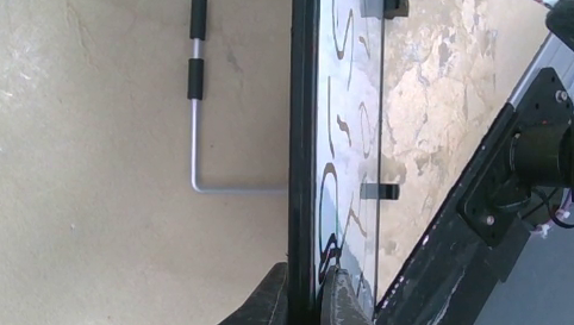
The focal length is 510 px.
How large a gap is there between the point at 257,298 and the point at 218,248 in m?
0.255

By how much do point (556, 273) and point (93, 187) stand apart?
19.94 inches

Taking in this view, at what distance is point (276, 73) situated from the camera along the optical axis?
1.248 ft

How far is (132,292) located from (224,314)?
0.222ft

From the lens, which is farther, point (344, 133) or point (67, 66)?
point (67, 66)

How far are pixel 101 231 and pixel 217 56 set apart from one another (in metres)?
0.137

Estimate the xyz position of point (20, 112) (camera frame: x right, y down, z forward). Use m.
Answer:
(-0.148, -0.027, 0.303)

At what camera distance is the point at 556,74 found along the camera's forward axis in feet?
1.779

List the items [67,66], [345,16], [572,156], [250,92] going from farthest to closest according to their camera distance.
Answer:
[572,156]
[250,92]
[67,66]
[345,16]

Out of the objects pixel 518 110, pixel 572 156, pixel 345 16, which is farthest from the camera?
pixel 518 110

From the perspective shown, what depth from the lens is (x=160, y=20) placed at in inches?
13.31

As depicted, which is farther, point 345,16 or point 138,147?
point 138,147

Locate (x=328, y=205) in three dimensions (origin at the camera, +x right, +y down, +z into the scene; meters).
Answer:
(0.010, 0.011, 0.127)

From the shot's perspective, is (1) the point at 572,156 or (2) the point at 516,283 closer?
(1) the point at 572,156

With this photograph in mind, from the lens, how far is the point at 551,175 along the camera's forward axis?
46.0 centimetres

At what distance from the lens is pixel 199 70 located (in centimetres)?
35.1

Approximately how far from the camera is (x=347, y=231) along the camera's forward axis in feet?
0.514

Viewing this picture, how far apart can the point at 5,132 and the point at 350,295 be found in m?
0.255

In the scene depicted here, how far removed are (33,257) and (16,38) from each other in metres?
0.124

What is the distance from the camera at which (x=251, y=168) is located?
37.3 cm

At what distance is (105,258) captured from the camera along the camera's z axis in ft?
1.072

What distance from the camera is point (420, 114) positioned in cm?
45.4

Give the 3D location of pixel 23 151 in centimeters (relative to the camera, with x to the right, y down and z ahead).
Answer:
(-14.8, -0.6, 30.3)
